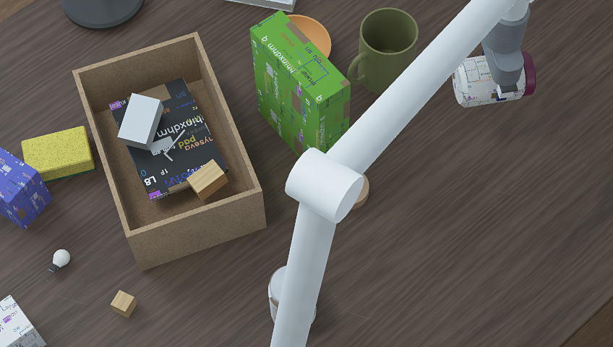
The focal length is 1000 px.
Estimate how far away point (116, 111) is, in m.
1.54
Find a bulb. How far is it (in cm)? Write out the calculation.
Position in the image: (59, 260)
Edges: (48, 270), (67, 251)
Size in the image = √((67 - 48)² + (270 - 251)²) = 27 px
Actual size ≈ 3.9 cm
Distance = focal length × actual size / size in the image = 1000 × 3.9 / 27 = 144.4 cm
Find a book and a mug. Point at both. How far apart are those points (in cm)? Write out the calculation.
Book: pixel (169, 128), depth ≈ 152.8 cm
Mug: pixel (384, 38), depth ≈ 164.0 cm
Offset across the image ≈ 37.2 cm
Depth offset = 164.0 - 152.8 = 11.2 cm
Straight-line distance = √(offset across the image² + depth offset²) = √(37.2² + 11.2²) = 38.8 cm
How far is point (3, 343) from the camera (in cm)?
135.9
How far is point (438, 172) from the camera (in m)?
1.56
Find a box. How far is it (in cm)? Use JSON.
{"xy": [298, 87], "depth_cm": 139.0}
